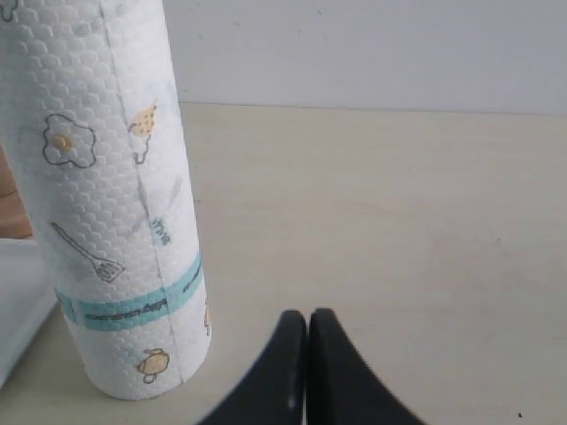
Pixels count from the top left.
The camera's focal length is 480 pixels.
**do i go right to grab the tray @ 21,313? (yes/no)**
No.

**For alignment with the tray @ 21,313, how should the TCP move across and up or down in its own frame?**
Left 20.5 centimetres, then down 11.5 centimetres.

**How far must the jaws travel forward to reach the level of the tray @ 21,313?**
Roughly 20.3 centimetres.

